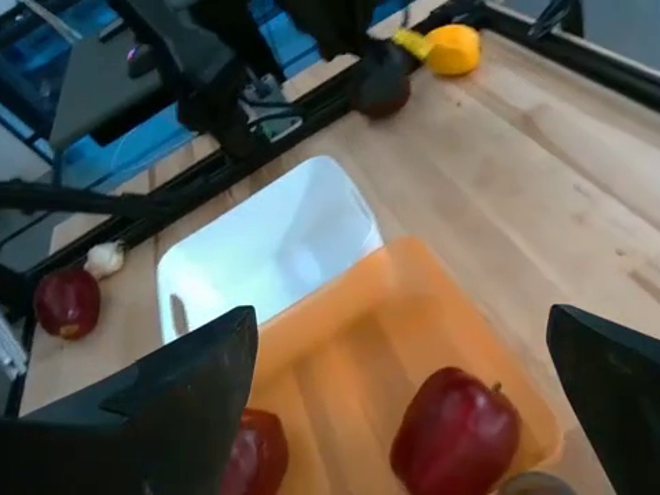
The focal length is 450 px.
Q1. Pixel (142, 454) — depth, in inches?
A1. 2.5 in

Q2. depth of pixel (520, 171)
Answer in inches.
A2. 16.4 in

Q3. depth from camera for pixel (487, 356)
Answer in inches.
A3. 12.7 in

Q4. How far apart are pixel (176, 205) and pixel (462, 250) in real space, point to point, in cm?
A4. 40.1 cm

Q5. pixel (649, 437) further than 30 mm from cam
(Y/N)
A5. Y

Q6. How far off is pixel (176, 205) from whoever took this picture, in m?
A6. 0.621 m

